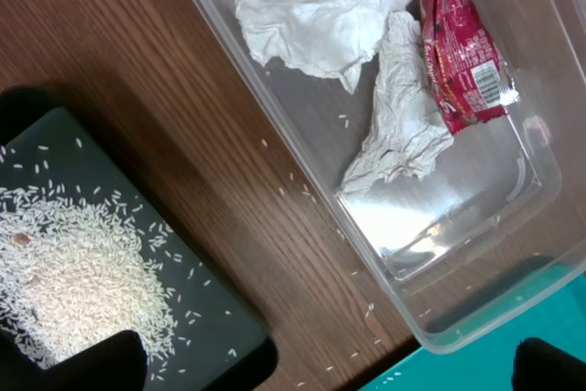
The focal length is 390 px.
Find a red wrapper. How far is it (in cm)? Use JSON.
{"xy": [463, 59], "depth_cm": 28.0}
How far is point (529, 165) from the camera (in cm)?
34.2
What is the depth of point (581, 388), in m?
0.071
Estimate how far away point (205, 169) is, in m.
0.309
